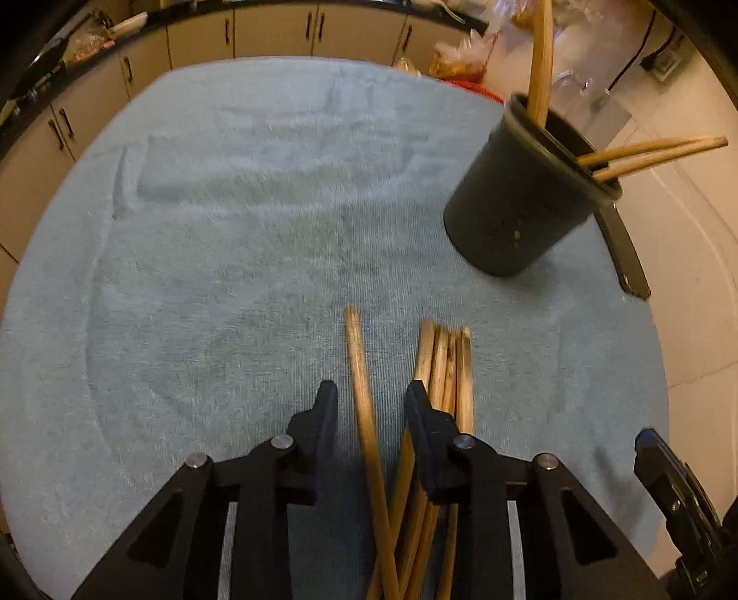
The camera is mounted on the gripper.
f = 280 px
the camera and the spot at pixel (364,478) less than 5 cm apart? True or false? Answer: false
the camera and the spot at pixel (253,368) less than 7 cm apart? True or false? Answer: false
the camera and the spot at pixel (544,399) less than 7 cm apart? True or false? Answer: false
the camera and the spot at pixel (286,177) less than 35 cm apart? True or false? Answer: true
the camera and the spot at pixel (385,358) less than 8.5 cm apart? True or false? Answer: false
